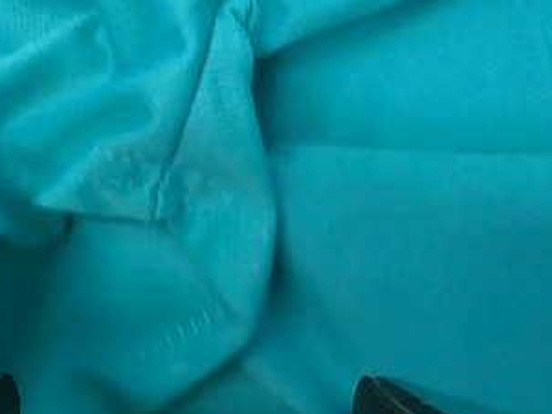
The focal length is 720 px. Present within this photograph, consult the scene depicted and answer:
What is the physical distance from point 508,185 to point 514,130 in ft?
0.038

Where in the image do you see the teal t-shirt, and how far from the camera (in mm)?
(483, 184), 157 mm

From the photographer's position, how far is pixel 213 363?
15.5 cm

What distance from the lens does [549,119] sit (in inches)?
6.16

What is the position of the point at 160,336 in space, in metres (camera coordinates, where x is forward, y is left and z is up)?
(0.159, 0.026, -0.029)

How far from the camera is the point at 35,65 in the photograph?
6.20 inches

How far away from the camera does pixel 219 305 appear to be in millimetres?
155

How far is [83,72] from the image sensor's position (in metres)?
0.159

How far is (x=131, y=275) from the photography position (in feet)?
0.532

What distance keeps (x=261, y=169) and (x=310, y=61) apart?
0.031 meters

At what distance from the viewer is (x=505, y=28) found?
0.160 metres

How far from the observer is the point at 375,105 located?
0.164 meters

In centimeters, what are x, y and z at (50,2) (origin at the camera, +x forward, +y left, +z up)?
(16.2, 5.0, 4.6)

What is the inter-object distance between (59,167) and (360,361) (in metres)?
0.078
